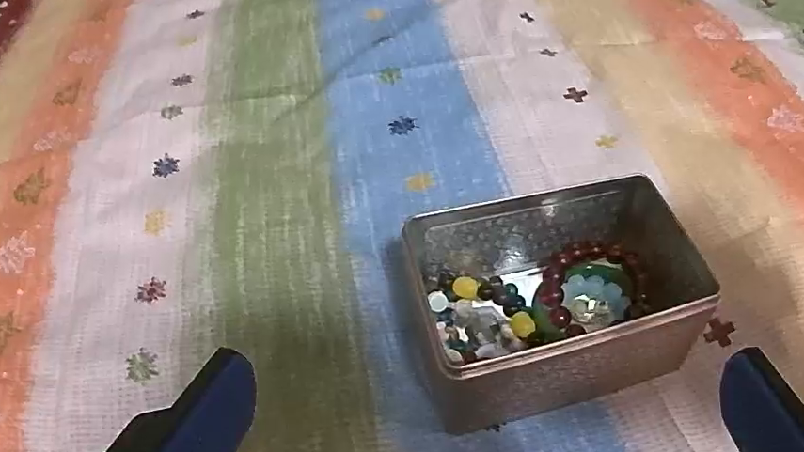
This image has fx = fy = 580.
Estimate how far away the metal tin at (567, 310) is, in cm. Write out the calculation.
Real span ≈ 11.3 cm
Edge pixels: (541, 192), (588, 398)
Span in the image = sqrt((588 - 541)^2 + (398 - 192)^2) = 211 px
Depth = focal length * real span / span in the image = 580 * 11.3 / 211 = 31.1 cm
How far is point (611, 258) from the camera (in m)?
0.348
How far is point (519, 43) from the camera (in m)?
0.511
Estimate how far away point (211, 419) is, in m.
0.089
